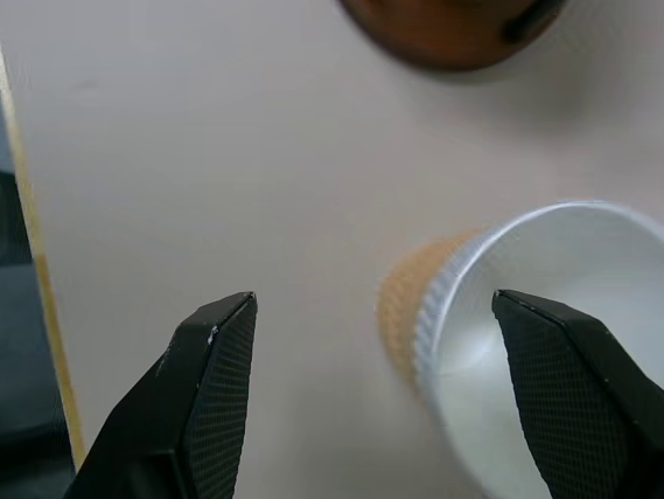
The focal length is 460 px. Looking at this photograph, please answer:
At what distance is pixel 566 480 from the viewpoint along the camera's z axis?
0.242 feet

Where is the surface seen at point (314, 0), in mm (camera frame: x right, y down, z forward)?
(-7, -100, 185)

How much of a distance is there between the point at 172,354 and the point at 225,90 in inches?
5.39

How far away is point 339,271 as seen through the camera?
18.8 centimetres

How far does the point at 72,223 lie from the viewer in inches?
6.83

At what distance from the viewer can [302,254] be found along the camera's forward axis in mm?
187

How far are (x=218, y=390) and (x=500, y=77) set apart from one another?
181 mm

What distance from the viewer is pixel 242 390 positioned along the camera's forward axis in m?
0.09

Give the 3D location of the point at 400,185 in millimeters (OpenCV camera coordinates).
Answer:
(28, -27, 192)

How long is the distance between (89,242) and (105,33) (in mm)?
80

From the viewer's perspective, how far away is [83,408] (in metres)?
0.18

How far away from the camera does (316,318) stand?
186 millimetres

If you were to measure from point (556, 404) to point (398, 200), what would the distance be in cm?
12.4

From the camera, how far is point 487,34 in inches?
7.54

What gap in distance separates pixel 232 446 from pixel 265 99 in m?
0.14

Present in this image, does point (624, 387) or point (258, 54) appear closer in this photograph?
point (624, 387)

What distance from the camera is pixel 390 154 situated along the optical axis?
191mm

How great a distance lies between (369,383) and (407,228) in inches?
2.59

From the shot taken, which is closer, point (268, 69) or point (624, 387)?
point (624, 387)

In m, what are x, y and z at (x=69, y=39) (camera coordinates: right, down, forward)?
(-0.098, -0.079, 0.171)
